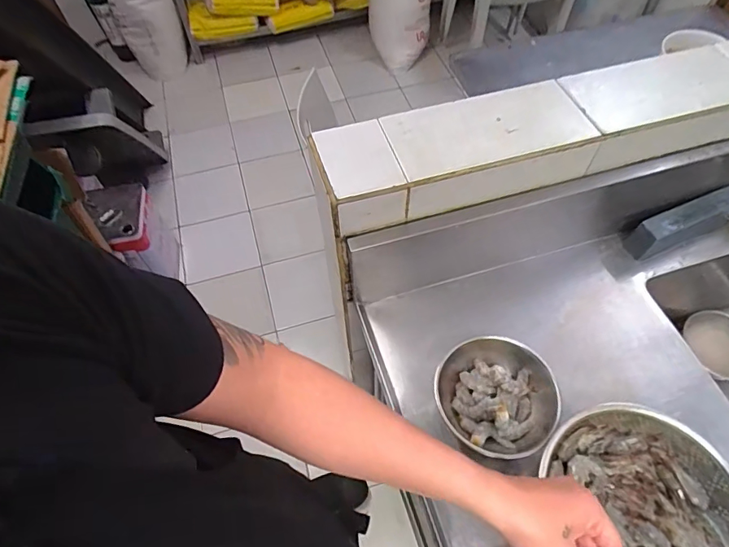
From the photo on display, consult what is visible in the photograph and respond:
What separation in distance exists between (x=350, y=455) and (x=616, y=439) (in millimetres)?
431

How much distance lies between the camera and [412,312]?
81.7 centimetres

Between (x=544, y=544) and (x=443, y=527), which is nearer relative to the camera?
(x=544, y=544)

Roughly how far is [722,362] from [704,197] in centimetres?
49.7

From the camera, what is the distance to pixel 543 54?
4.795 ft

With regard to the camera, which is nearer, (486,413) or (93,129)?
(486,413)

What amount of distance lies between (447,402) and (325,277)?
1.33 meters

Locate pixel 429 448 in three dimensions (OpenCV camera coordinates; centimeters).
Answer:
(6.3, 16.7, 44.3)

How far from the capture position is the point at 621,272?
867mm

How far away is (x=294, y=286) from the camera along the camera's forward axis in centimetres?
199.2

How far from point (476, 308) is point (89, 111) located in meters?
1.74

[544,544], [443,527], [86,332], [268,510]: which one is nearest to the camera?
[86,332]

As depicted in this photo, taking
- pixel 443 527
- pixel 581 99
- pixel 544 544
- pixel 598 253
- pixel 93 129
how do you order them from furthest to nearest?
pixel 93 129 → pixel 598 253 → pixel 581 99 → pixel 443 527 → pixel 544 544

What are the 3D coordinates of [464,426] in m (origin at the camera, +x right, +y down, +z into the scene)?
(0.148, 0.226, 0.684)

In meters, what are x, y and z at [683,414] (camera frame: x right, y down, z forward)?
(0.486, 0.215, 0.708)

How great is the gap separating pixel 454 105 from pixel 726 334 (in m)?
0.91

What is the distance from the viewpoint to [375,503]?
1432mm

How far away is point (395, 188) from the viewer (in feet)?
2.09

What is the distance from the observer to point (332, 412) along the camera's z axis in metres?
0.44

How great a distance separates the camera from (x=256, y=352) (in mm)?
423

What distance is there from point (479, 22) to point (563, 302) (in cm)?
190.3

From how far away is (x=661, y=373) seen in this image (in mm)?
748
